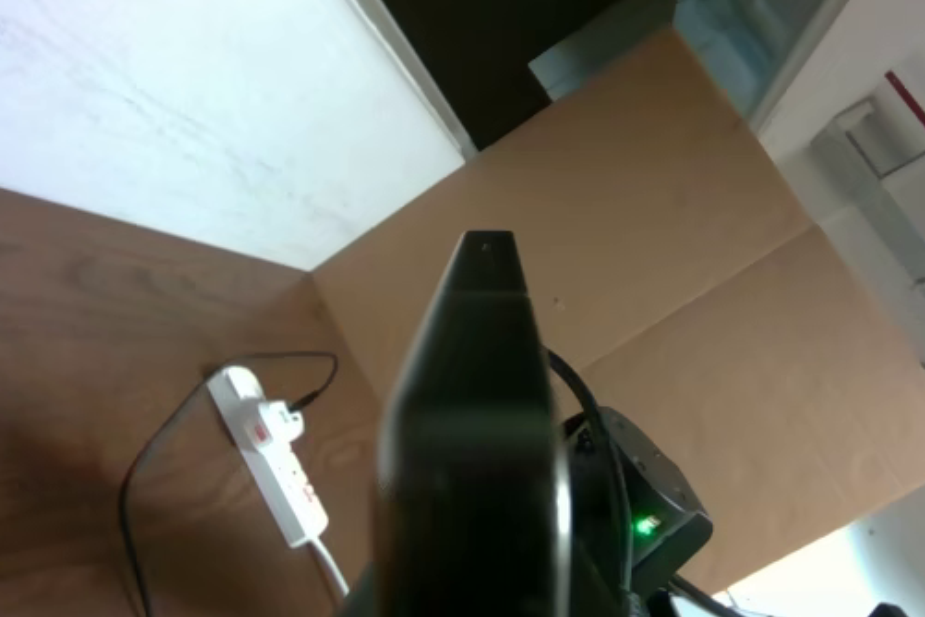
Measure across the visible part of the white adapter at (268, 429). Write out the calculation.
Physical size ≈ 20.7 cm
Endpoints: (235, 365), (322, 532)
Size in the image = √((322 − 235)² + (532 − 365)²) = 188 px
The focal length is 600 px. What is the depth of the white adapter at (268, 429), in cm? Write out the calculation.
Depth = focal length × physical size / size in the image = 600 × 20.7 / 188 = 66.1 cm
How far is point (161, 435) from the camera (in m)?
0.551
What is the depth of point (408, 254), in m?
1.080
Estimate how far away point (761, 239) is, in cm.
96.7
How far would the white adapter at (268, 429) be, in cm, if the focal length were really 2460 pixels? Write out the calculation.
Depth = focal length × physical size / size in the image = 2460 × 20.7 / 188 = 270.9 cm
